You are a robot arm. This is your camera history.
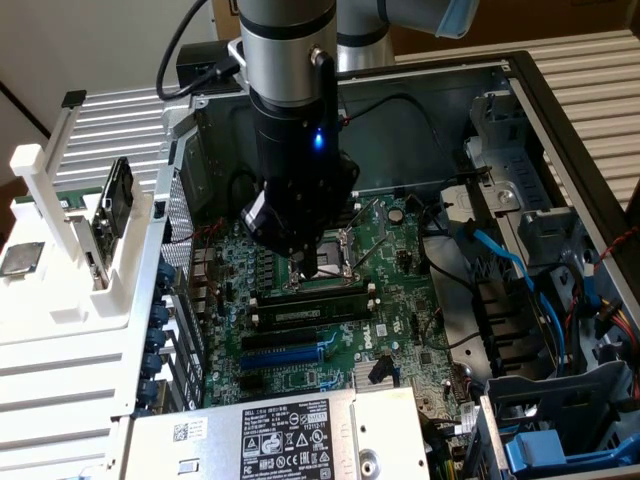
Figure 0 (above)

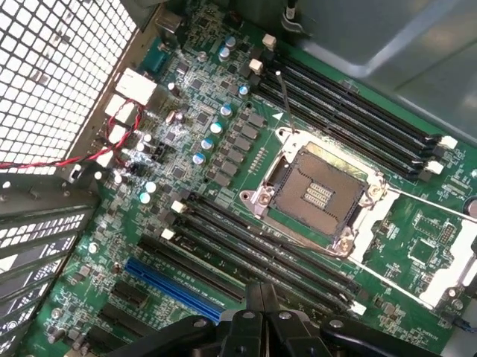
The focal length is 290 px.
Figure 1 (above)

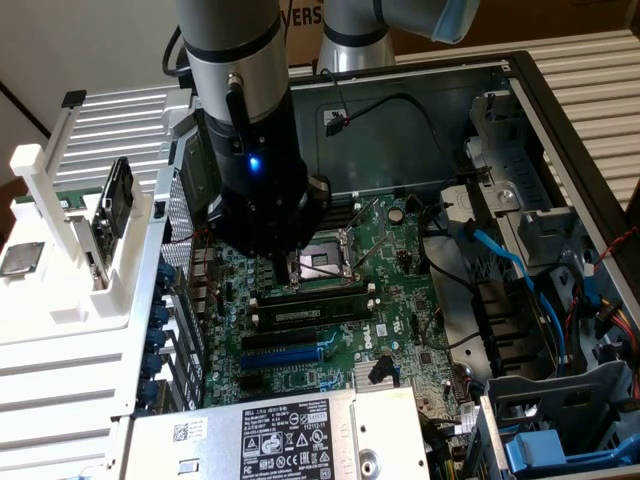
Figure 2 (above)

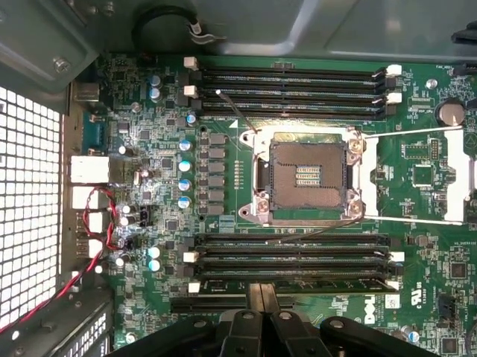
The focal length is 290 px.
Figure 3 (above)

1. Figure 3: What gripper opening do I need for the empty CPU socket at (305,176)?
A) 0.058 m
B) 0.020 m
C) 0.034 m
A
